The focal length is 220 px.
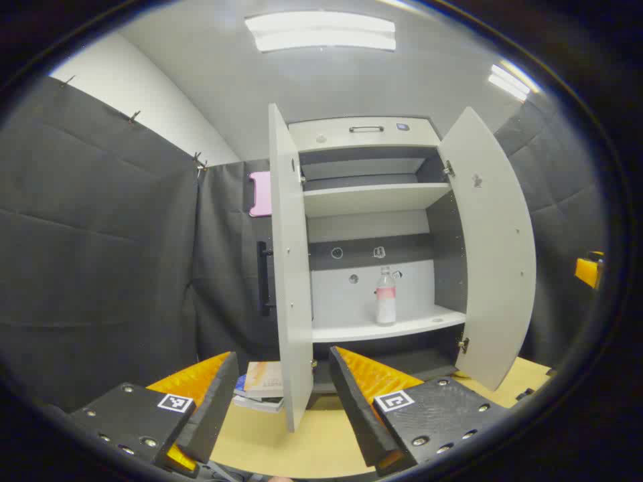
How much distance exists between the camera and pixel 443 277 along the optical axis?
2.428 ft

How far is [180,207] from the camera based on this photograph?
1.025m

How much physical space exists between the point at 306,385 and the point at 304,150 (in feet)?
2.491

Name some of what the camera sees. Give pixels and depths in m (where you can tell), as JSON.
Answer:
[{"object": "bottle", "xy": [386, 298], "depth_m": 0.635}, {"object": "tabletop", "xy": [311, 442]}, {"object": "cabinet", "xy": [372, 234], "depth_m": 0.877}]

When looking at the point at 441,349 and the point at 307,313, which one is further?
the point at 441,349

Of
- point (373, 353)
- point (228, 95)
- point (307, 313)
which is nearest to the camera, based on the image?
point (307, 313)

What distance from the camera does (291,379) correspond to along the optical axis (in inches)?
11.26

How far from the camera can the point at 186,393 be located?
6.6cm

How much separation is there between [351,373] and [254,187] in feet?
4.179

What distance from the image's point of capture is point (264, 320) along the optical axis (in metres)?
1.019

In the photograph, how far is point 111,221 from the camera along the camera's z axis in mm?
557

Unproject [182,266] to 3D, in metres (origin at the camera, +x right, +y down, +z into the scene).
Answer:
(-0.744, 0.156, 0.974)

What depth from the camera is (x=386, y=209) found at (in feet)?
2.790

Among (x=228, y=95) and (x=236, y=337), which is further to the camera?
(x=228, y=95)

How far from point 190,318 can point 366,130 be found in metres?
1.292

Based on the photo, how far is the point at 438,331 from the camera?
703mm

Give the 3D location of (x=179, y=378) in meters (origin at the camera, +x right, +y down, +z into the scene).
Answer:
(-0.075, 0.091, 0.077)

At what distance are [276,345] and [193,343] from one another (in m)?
0.467
